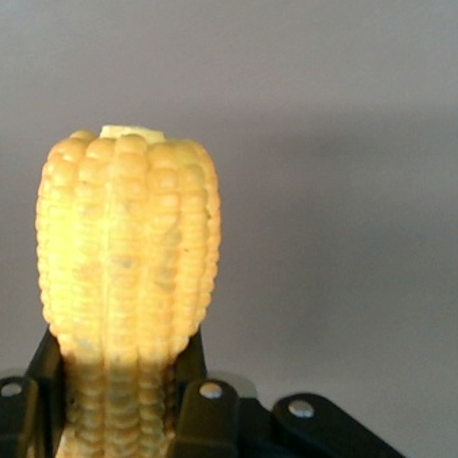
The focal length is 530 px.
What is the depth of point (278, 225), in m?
0.34
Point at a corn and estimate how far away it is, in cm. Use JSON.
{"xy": [126, 212], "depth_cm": 12.6}
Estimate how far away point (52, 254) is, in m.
0.13
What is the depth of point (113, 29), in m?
0.31
